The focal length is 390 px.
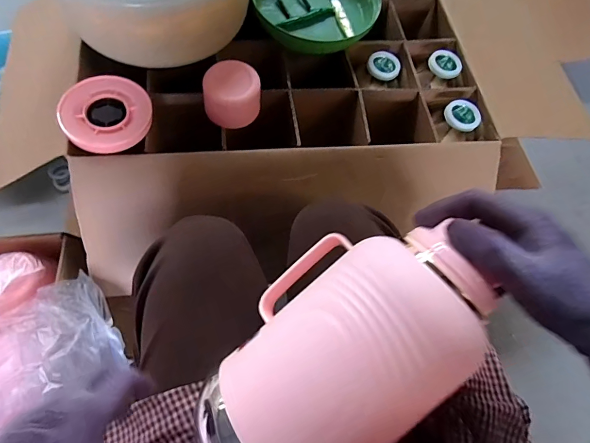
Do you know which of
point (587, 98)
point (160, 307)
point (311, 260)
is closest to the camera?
point (311, 260)

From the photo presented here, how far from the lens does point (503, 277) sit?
275mm

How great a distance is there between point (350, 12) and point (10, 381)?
2.579 ft

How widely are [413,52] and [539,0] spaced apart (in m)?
0.782

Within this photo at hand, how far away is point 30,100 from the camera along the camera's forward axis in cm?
65.2

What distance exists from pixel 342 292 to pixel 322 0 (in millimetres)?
609

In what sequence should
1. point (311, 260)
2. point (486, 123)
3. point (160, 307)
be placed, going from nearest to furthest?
point (311, 260) → point (160, 307) → point (486, 123)

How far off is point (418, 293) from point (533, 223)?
0.097 meters

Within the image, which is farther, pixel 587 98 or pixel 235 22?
pixel 587 98

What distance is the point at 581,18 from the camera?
110.2 cm

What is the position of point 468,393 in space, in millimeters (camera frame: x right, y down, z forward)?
(161, 161, 384)

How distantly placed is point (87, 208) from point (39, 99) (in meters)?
0.274

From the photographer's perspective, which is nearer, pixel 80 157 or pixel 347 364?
pixel 347 364

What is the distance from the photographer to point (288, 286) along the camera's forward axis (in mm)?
370

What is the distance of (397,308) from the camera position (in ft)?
0.876

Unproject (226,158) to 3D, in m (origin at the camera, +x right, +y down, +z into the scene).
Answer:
(-0.105, -0.095, 0.574)

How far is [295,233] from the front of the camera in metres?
0.500

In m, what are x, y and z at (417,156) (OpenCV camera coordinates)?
(0.186, -0.100, 0.600)

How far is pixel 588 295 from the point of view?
0.847ft

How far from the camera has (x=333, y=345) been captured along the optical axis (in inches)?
10.90

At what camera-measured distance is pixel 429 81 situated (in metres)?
0.682

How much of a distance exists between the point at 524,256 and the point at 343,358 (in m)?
0.140

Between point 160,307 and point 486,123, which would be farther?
point 486,123
